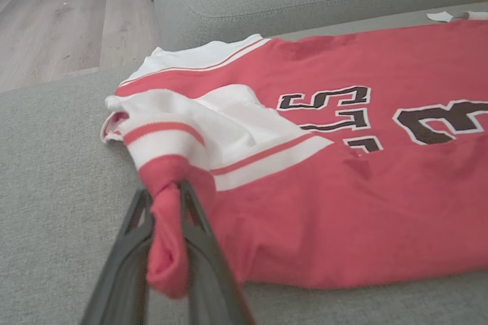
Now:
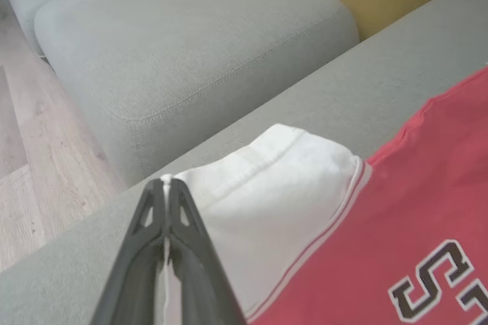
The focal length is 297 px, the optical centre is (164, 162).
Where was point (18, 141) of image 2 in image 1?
[97, 47]
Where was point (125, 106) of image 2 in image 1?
[204, 3]
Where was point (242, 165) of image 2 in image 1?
moved
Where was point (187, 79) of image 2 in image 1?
out of view
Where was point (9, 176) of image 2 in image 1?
[79, 71]
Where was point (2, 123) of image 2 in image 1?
[89, 29]
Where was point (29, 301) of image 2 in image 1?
[62, 87]
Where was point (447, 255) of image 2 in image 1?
moved
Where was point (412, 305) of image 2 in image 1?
moved
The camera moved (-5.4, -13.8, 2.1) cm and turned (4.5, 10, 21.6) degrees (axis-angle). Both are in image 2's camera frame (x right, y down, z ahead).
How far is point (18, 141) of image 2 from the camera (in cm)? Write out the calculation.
Match in image 1: (97, 47)
Lens distortion: small
With the camera's turn undone = (97, 47) rotated by (-4.5, -10, -21.6) degrees = (7, 109)
Shift in y = 109 − 141 = -32 px
Pixels from centre = 109 − 162 = -53 px
Depth = (focal length × move down − pixels from centre × move ahead) ÷ shift = (297 × (-13.8) − (-53) × 2.1) ÷ (-32) = (-4098.6 − (-111.3)) ÷ (-32) = -3987.3 ÷ (-32) = 124.6 cm
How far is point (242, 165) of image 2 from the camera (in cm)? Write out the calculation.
Match in image 1: it moved, so can't triangulate
Depth by eye ≈ 14.9 cm
